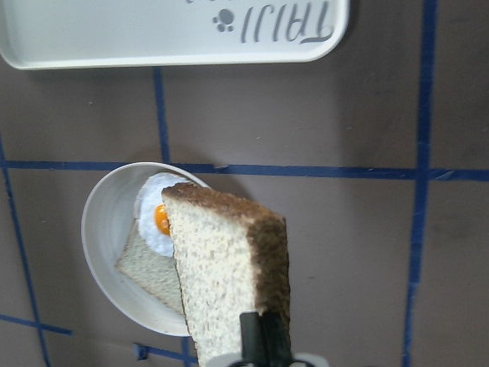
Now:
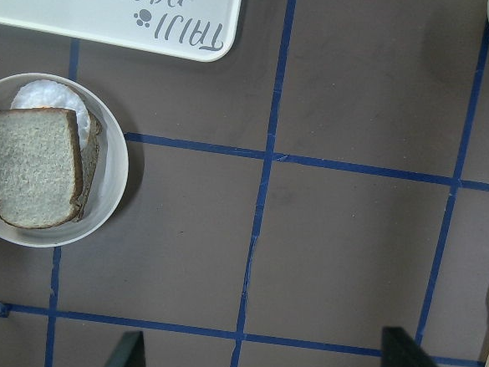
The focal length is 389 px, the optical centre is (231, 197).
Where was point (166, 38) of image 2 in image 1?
[256, 40]
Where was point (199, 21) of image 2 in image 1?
[295, 5]
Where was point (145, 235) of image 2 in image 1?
hidden
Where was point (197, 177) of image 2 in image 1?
[321, 211]
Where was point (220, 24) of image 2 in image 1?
[325, 2]
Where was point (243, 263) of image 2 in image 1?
[398, 317]
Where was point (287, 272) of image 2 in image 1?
[467, 331]
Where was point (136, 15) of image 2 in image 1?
[215, 19]
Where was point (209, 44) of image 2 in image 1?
[313, 34]
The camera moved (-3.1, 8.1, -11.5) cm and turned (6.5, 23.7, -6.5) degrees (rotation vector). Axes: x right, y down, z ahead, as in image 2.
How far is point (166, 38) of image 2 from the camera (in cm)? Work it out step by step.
Same point in image 1: (256, 40)
Lens distortion: small
Corrected for the turn = (256, 40) rotated by (-6.5, -23.7, 6.5) degrees = (108, 78)
Parallax in x = 108 − 166 = -58 px
Pixels from centre = 108 − 231 = -123 px
Depth = (focal length × move right − pixels from centre × move ahead) / parallax = (389 × (-3.1) − (-123) × (-11.5)) / (-58) = (-1205.9 − 1414.5) / (-58) = -2620.4 / (-58) = 45.2 cm
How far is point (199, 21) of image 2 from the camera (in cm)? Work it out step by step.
Same point in image 1: (295, 5)
Lens distortion: small
Corrected for the turn = (295, 5) rotated by (-6.5, -23.7, 6.5) degrees = (151, 55)
Parallax in x = 151 − 199 = -48 px
Pixels from centre = 151 − 231 = -80 px
Depth = (focal length × move right − pixels from centre × move ahead) / parallax = (389 × (-3.1) − (-80) × (-11.5)) / (-48) = (-1205.9 − 920) / (-48) = -2125.9 / (-48) = 44.3 cm
